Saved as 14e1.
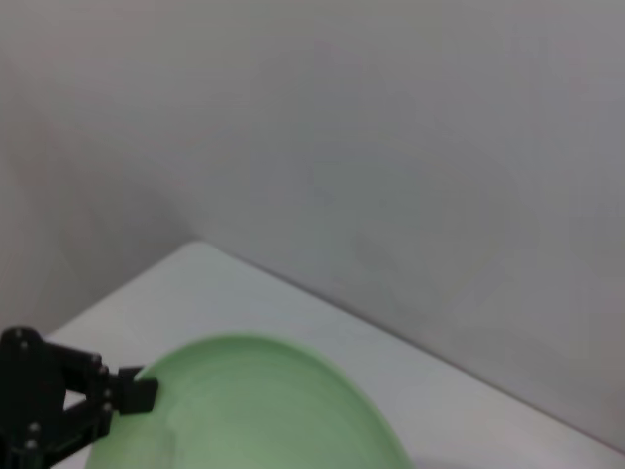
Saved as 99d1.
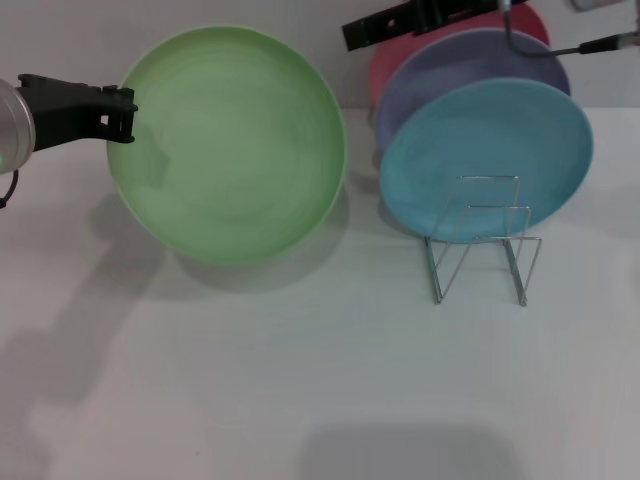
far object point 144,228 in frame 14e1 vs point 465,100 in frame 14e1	Point 144,228 in frame 14e1
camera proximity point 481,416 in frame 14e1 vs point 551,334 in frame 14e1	Point 551,334 in frame 14e1
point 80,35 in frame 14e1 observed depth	69.0 centimeters
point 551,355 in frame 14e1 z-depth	44.5 centimeters
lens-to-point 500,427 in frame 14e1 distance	48.5 centimeters
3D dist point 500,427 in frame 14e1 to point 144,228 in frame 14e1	62.3 centimeters
